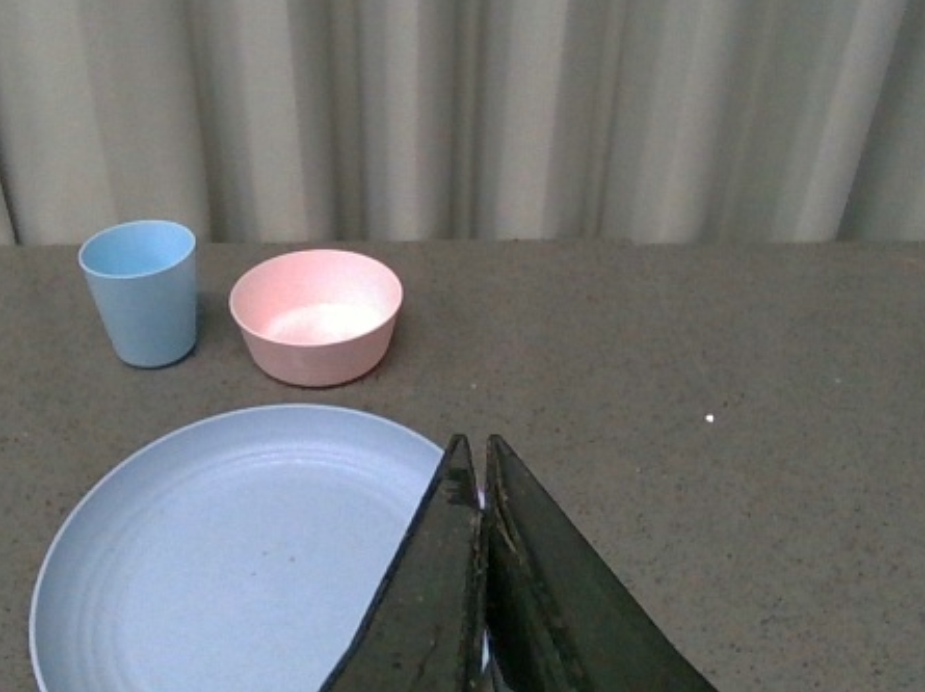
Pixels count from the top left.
The in-plane displacement between the gripper axis and the plate at pixel [202, 574] amounts to 0.10 m left and 0.27 m down.
Projected onto the approach axis, the distance from the fingertips to the plate at pixel [202, 574] comes to 0.21 m.
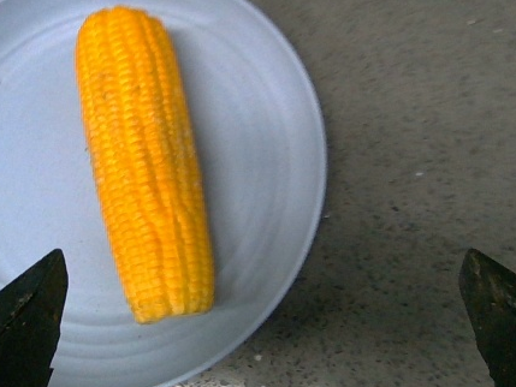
Projected onto the approach axis, the distance from the fingertips to the corn at pixel [146, 161] comes to 0.10 m.
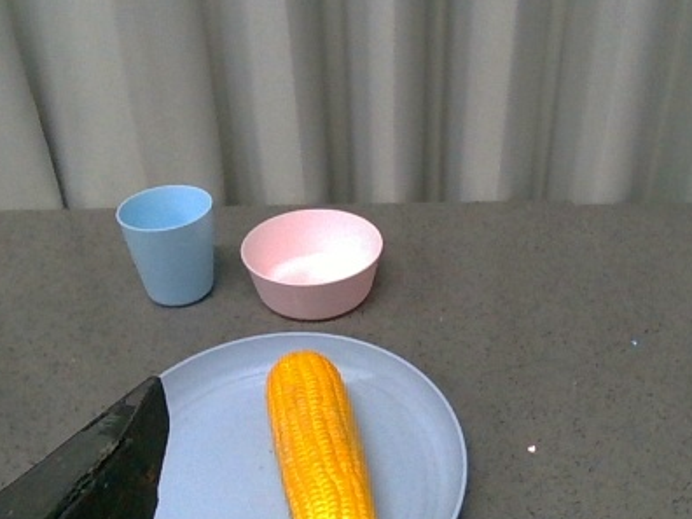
Projected onto the approach axis, the distance from the fingertips to the corn at pixel [322, 465] comes to 0.19 m.
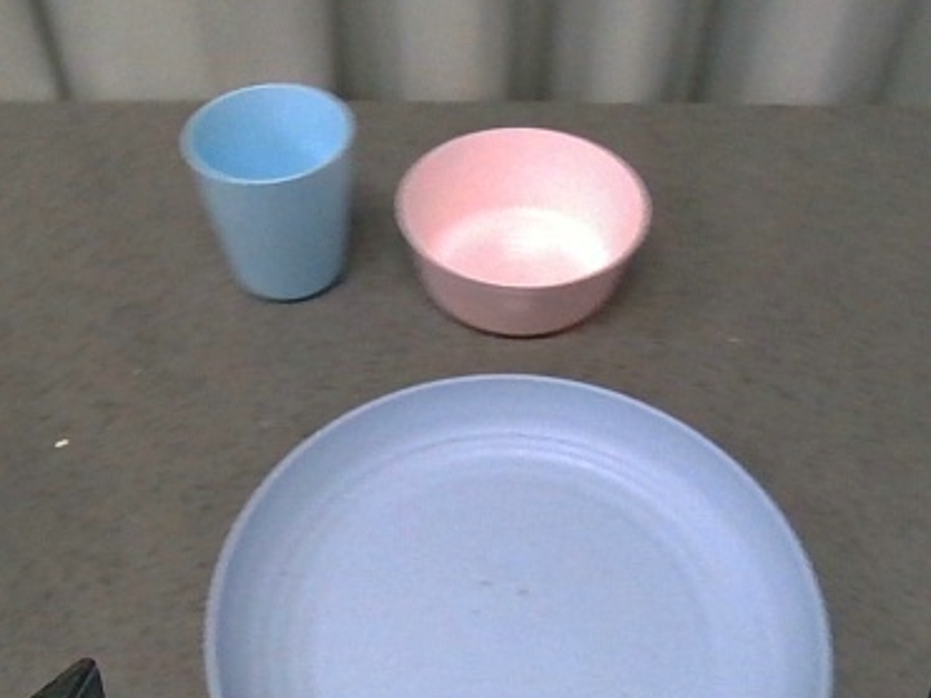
Projected onto the approach axis, the distance from the fingertips to the blue plate at pixel [518, 646] comes to 0.22 m.
